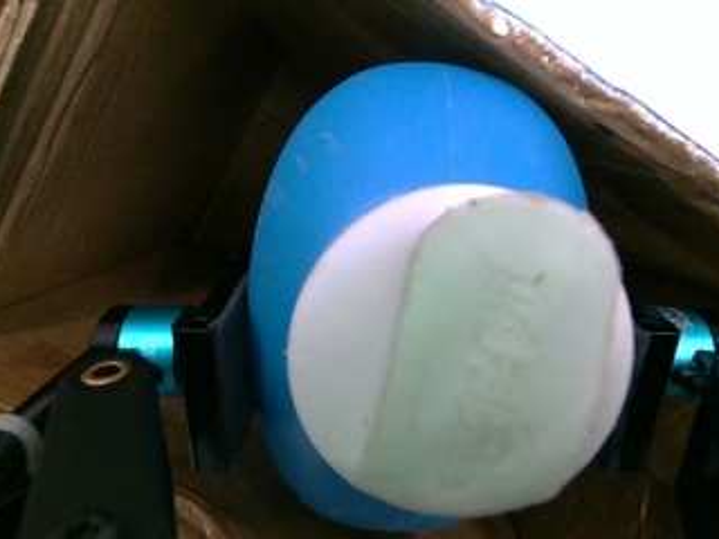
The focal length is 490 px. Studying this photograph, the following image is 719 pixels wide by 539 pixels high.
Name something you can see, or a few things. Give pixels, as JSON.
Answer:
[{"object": "white cap", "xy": [461, 360]}, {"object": "blue bottle", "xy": [389, 178]}]

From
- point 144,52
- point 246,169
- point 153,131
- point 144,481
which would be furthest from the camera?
point 246,169

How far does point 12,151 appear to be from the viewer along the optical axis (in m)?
0.080

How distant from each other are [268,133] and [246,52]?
0.188 ft

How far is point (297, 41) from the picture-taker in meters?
0.162

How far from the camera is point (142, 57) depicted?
10.6 centimetres

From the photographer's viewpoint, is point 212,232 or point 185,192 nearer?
point 185,192

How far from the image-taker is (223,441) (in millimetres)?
84

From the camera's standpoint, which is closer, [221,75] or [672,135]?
[672,135]

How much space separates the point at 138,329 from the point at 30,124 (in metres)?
0.039

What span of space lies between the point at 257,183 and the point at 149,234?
0.070 meters

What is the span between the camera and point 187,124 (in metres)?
0.152

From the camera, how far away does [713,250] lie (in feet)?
0.299

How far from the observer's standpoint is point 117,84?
102 mm

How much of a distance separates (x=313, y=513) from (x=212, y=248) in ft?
0.523

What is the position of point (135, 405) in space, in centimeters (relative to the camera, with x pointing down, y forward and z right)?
(1.8, 6.6, -3.0)

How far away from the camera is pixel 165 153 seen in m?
0.147

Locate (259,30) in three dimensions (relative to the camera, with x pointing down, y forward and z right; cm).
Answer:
(-8.4, 17.0, -3.5)
